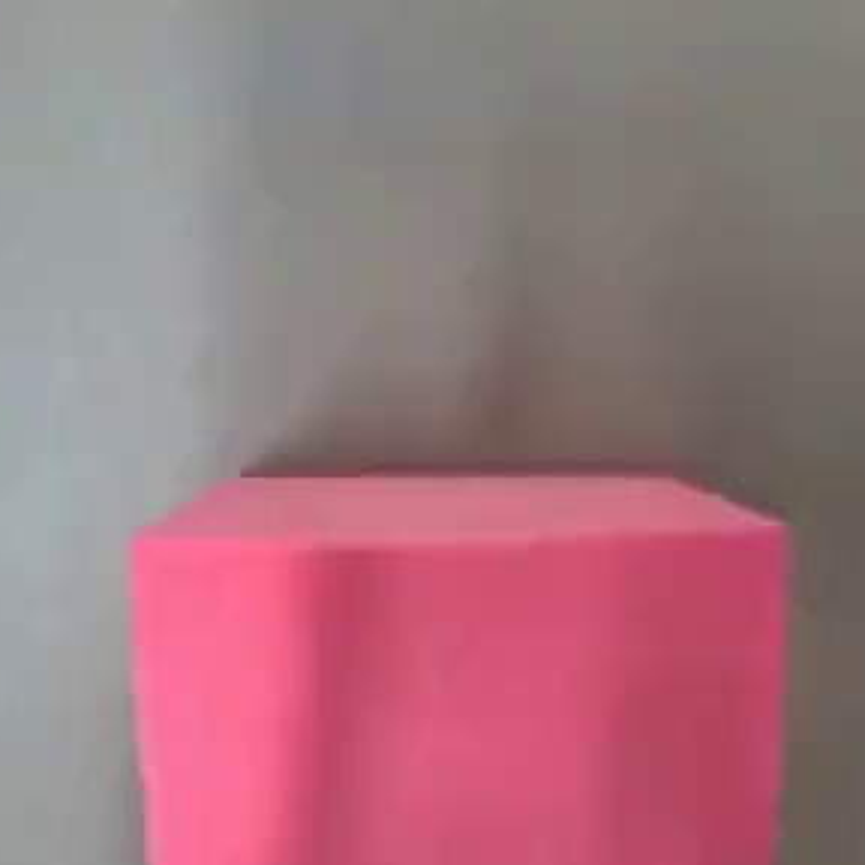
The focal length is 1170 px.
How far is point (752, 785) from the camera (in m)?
0.11
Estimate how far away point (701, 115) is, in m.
0.16
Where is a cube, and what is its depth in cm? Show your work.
Pixel: (458, 719)
Endpoints: (145, 796), (778, 780)
Span in pixels = sqrt((778 - 145)^2 + (796 - 780)^2) = 633 px
Actual span: about 5.7 cm
Depth = focal length * actual span / span in pixels = 1170 * 5.7 / 633 = 10.5 cm
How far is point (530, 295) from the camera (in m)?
0.16
